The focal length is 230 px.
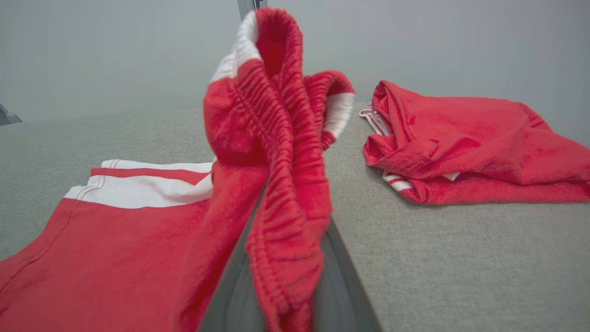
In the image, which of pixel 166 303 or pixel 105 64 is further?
pixel 105 64

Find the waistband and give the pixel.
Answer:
[280, 139]

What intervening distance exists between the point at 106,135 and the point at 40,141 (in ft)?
0.39

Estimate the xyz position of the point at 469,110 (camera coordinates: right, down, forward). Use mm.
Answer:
(187, -54, 237)

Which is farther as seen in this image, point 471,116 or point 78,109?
point 78,109

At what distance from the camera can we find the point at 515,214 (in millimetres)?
178

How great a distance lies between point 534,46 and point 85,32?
109.8 cm

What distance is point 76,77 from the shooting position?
662 mm

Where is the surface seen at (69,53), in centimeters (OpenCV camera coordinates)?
(-63.8, -30.6, 61.2)

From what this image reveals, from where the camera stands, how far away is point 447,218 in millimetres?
178

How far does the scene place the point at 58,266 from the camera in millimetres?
163

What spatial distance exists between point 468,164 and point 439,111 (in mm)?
88

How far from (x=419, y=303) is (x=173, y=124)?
0.35m

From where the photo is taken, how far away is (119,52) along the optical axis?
0.60 meters

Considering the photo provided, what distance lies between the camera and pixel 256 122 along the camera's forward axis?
0.297 ft

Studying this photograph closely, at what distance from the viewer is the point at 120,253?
17.0 cm

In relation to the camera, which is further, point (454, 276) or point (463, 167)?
point (463, 167)

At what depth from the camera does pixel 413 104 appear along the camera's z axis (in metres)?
0.25
